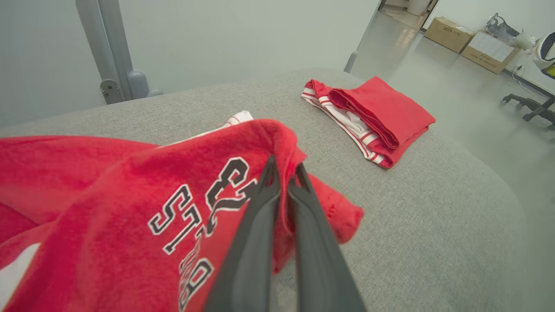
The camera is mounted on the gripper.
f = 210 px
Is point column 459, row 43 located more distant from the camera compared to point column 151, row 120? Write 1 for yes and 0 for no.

1

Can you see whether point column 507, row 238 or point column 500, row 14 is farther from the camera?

point column 500, row 14

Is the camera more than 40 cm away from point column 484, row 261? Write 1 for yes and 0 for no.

0

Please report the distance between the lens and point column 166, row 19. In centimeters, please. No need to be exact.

46 cm

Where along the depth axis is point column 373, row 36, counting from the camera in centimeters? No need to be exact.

256 cm

